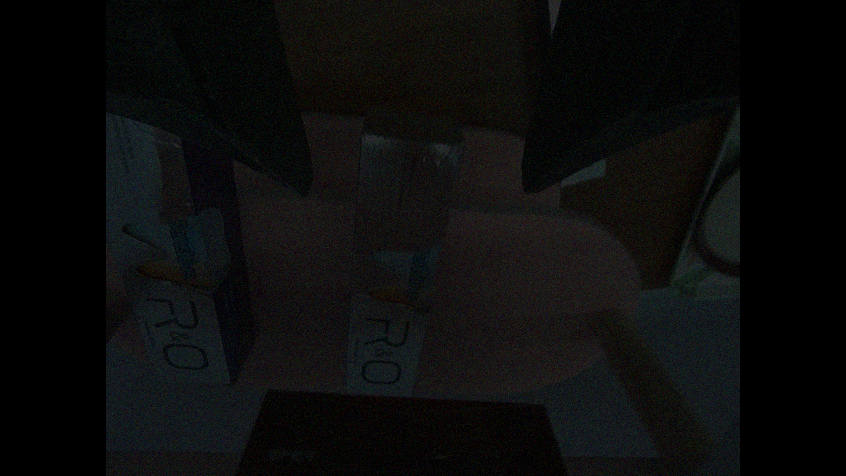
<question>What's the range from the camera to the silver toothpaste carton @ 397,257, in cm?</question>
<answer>roughly 20.6 cm</answer>
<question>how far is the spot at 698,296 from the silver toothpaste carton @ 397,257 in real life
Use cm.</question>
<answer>roughly 52.2 cm</answer>
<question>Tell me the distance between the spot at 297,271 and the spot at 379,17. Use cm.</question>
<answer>roughly 24.2 cm</answer>
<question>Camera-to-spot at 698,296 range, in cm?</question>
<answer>roughly 53.1 cm</answer>
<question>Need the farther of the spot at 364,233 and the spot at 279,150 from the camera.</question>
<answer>the spot at 364,233</answer>
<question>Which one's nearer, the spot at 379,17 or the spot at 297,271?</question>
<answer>the spot at 297,271</answer>
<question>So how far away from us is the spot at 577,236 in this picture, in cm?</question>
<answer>roughly 25.0 cm</answer>
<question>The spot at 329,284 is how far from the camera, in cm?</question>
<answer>roughly 26.4 cm</answer>
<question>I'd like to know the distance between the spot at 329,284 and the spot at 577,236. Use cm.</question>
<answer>roughly 16.6 cm</answer>
